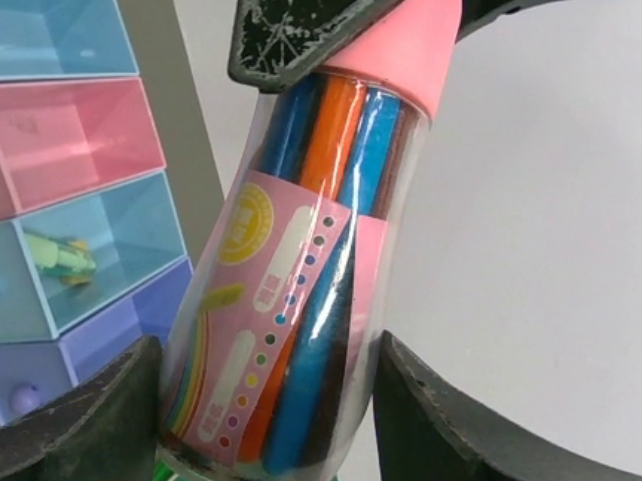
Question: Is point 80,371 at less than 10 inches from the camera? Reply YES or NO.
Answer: NO

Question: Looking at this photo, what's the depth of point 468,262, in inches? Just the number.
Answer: 25.4

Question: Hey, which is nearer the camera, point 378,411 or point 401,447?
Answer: point 401,447

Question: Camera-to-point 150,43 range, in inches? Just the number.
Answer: 23.9

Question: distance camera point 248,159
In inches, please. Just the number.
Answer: 5.2

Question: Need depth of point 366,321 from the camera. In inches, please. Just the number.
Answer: 5.0

